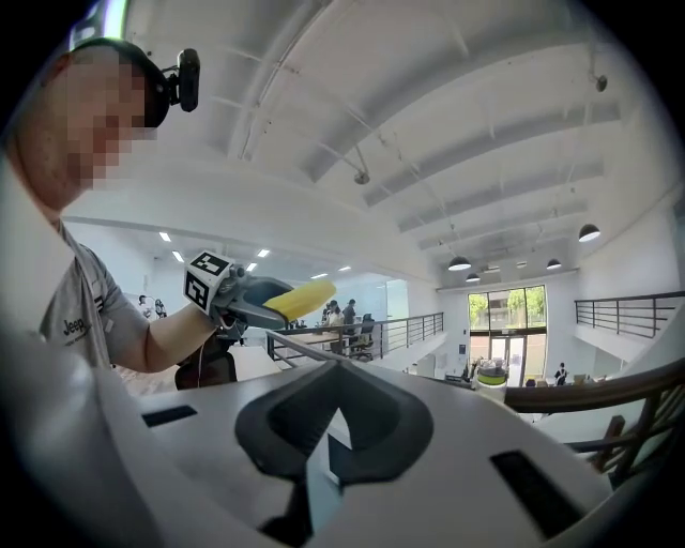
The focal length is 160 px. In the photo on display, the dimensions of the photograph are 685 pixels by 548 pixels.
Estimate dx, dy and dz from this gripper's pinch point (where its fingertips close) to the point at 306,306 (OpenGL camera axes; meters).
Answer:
(-0.048, 0.010, -0.135)

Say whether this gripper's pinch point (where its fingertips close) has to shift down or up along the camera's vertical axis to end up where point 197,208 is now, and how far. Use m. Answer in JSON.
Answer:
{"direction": "up", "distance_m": 0.937}

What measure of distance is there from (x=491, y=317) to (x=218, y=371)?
25.747ft

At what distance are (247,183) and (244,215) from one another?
1.773ft

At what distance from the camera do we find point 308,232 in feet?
8.447

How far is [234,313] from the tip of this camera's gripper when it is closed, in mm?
202

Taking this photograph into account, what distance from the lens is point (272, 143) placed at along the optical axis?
181.2cm

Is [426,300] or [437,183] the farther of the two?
[426,300]

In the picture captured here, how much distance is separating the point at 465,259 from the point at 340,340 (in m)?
3.098

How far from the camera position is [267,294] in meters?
0.308

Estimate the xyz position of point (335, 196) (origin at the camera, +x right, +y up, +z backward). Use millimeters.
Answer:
(-137, 1591, -2925)

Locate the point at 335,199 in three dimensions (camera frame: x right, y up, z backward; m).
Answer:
(-0.137, 1.522, -2.926)

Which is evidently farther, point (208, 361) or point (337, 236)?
point (337, 236)

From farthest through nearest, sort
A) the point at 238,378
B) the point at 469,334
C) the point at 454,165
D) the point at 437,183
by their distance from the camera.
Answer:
the point at 469,334 > the point at 437,183 > the point at 454,165 > the point at 238,378

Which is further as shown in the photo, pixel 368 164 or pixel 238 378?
pixel 368 164

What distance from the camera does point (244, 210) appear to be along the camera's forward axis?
6.354 feet

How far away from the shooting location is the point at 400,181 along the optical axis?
9.118ft

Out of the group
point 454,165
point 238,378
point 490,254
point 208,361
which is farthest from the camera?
point 490,254

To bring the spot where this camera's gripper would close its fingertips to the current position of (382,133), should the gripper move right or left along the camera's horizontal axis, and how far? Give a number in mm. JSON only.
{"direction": "right", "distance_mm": 591}

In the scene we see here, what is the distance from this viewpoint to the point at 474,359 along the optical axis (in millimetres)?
5257

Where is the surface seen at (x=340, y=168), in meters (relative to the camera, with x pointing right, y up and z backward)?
(-0.030, 1.862, -2.426)

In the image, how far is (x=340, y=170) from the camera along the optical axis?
8.143ft

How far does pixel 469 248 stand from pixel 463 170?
10.758 feet

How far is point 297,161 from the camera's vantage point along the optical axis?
88.10 inches

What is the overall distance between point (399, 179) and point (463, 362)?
7.193 meters

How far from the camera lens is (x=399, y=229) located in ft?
14.358

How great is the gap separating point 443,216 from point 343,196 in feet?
8.192
